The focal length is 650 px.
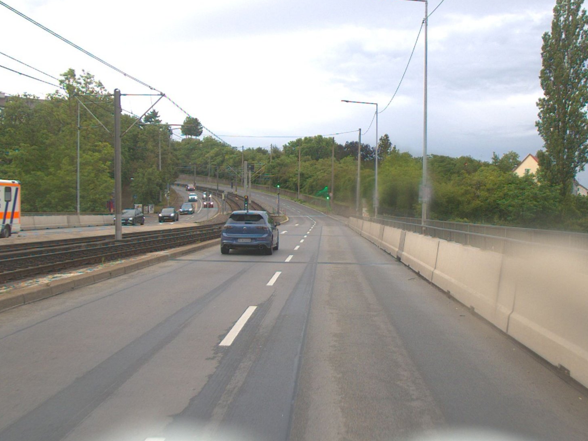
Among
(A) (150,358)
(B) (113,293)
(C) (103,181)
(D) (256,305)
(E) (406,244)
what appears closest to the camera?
(A) (150,358)

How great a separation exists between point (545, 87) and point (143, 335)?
74.7 m

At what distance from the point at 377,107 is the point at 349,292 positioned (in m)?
47.7

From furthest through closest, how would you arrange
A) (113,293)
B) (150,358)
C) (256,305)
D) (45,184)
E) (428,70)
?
(45,184), (428,70), (113,293), (256,305), (150,358)

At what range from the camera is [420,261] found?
1670cm

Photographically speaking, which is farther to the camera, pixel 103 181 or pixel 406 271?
pixel 103 181

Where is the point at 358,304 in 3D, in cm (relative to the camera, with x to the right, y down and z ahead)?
(108, 135, 1095)

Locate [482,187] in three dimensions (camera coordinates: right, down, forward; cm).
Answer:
(2121, -352, 7217)

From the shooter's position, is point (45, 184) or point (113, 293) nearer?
point (113, 293)

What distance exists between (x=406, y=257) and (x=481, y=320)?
9863 mm

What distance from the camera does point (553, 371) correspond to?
647 cm

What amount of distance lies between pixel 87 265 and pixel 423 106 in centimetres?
1716

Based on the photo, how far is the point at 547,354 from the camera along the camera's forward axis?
22.3 feet

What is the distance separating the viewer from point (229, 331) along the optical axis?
841cm

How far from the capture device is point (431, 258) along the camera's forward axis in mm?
15153

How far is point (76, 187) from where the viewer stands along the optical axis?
67375 mm

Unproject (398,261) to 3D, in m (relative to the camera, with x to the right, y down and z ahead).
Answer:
(3.25, 1.23, 20.12)

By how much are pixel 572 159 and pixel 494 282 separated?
6988cm

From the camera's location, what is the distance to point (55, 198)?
66174mm

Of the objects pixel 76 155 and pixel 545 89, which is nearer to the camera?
pixel 76 155

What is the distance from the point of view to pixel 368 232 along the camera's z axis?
1452 inches

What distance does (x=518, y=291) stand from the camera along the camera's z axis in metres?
8.24

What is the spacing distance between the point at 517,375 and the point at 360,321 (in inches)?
125
